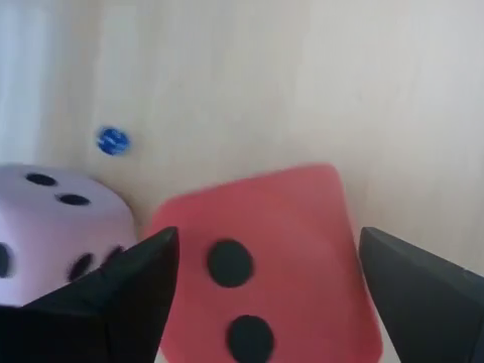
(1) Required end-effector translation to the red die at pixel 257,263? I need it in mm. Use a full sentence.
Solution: Relative to the jaws and in their own frame, the red die at pixel 257,263 is 3 mm left, 8 mm down and 0 mm back.
